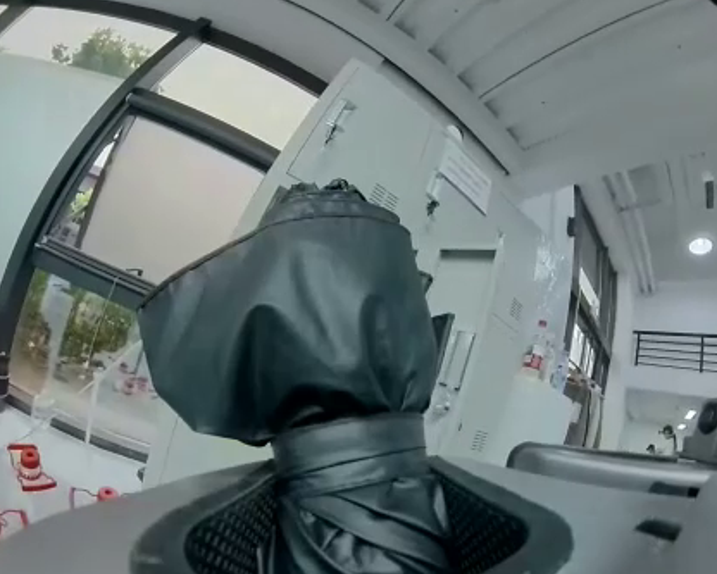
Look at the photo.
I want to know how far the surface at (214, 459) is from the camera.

Around 36.3 cm.

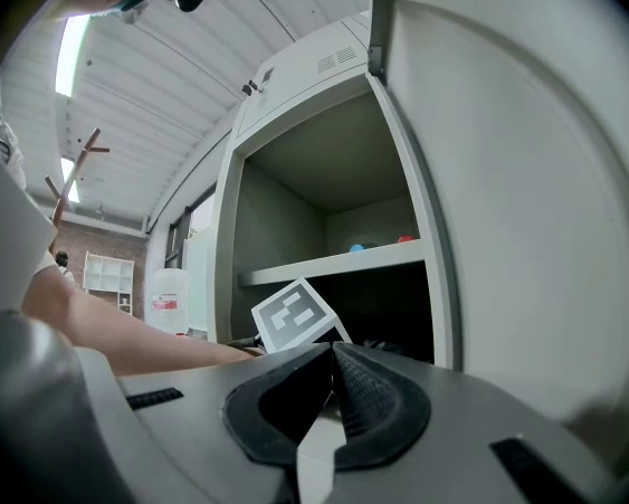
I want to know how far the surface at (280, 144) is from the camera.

Around 28.0 cm.

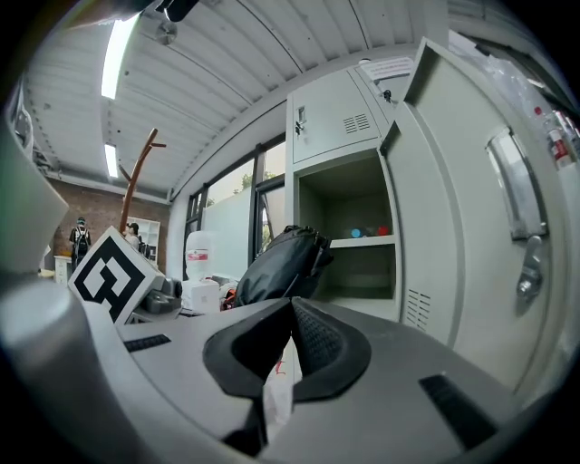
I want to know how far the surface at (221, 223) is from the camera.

Around 209.9 cm.

